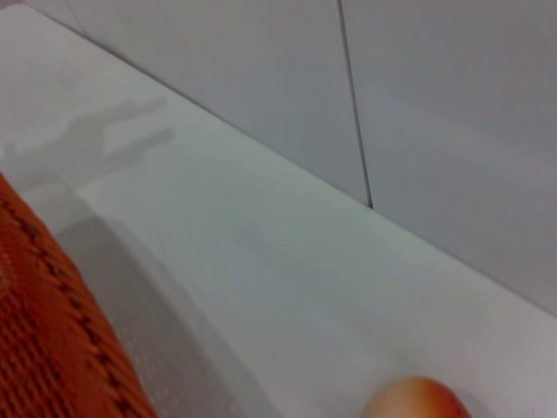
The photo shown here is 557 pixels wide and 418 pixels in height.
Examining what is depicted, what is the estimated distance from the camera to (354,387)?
1.002 ft

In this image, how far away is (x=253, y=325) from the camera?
13.61 inches

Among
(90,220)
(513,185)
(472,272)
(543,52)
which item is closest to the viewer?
(543,52)

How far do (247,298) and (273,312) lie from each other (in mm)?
23

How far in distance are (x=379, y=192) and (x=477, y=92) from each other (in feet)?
0.449

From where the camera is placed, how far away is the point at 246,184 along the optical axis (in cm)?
43.3

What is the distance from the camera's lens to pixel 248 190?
16.81 inches

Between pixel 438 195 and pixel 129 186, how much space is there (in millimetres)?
269

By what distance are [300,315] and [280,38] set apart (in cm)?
17.9

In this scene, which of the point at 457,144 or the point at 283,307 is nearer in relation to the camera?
the point at 457,144

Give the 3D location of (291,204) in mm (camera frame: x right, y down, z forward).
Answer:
(6, -5, 408)

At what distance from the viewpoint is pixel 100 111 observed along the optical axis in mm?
545

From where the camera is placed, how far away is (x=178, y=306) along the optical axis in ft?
1.209

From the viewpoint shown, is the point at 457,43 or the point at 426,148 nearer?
the point at 457,43

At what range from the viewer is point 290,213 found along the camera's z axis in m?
0.402

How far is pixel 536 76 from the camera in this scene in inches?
8.45

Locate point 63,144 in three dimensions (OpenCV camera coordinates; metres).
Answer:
(-0.216, -0.065, 0.521)

